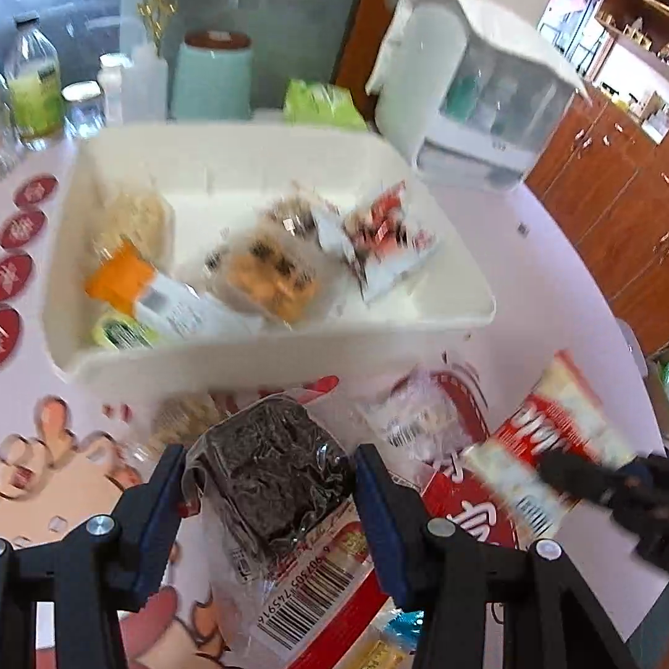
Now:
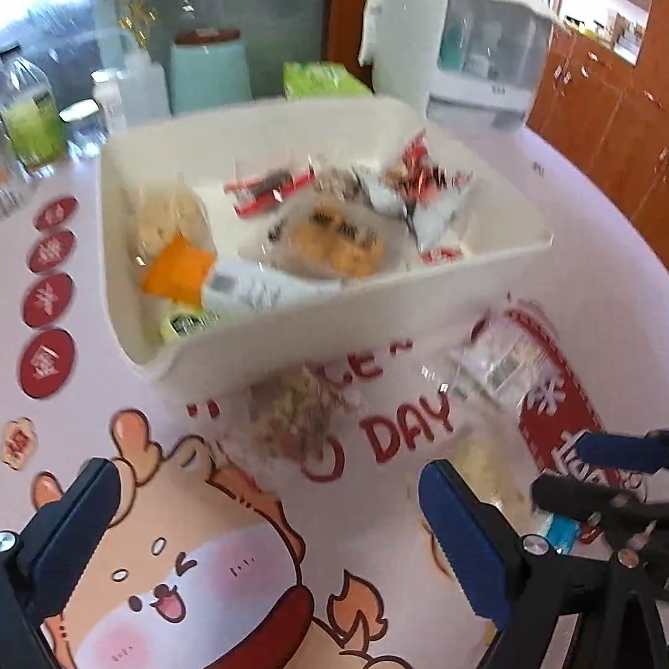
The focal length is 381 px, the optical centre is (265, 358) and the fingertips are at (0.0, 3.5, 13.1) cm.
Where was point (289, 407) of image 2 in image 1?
[184, 429]
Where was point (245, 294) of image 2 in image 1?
[171, 316]
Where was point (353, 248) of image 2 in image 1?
[286, 286]
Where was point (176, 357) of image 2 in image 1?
[90, 368]
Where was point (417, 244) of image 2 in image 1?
[362, 293]
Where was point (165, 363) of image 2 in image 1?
[79, 372]
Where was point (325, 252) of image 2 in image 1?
[258, 286]
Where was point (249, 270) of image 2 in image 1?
[181, 292]
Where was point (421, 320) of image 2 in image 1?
[342, 367]
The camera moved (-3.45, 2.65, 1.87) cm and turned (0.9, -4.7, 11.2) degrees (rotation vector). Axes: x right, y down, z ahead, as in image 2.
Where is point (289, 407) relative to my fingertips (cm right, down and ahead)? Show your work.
Same point in image 1: (184, 429)
Lens distortion: small
Without the rotation = (184, 429) rotated by (-0.9, 4.7, -11.2) degrees = (231, 446)
Disparity in x = 231 − 289 = -58 px
Pixels from centre = 231 − 265 = -34 px
Depth = (focal length × move right − pixels from centre × move ahead) ÷ disparity = (381 × (-3.45) − (-34) × 1.87) ÷ (-58) = (-1314.45 − (-63.58)) ÷ (-58) = -1250.87 ÷ (-58) = 21.6 cm
Right of the camera = (x − centre x) × depth ÷ focal length = (289 − 265) × 21.6 ÷ 381 = 1.4 cm
Down from the camera = (y − centre y) × depth ÷ focal length = (407 − 358) × 21.6 ÷ 381 = 2.8 cm
Offset = (right, down, depth) − fingertips = (1.4, 2.8, 21.6) − (0.0, 3.5, 13.1) = (1.4, -0.7, 8.5) cm
Between the fingers? no
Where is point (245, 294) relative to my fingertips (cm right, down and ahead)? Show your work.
Same point in image 1: (171, 316)
Lens distortion: small
Without the rotation = (171, 316) rotated by (-0.9, 4.7, -11.2) degrees = (198, 338)
Disparity in x = 198 − 245 = -47 px
Pixels from centre = 198 − 265 = -67 px
Depth = (focal length × move right − pixels from centre × move ahead) ÷ disparity = (381 × (-3.45) − (-67) × 1.87) ÷ (-47) = (-1314.45 − (-125.29)) ÷ (-47) = -1189.16 ÷ (-47) = 25.3 cm
Right of the camera = (x − centre x) × depth ÷ focal length = (245 − 265) × 25.3 ÷ 381 = -1.3 cm
Down from the camera = (y − centre y) × depth ÷ focal length = (294 − 358) × 25.3 ÷ 381 = -4.2 cm
Offset = (right, down, depth) − fingertips = (-1.3, -4.2, 25.3) − (0.0, 3.5, 13.1) = (-1.3, -7.7, 12.2) cm
Between the fingers? no
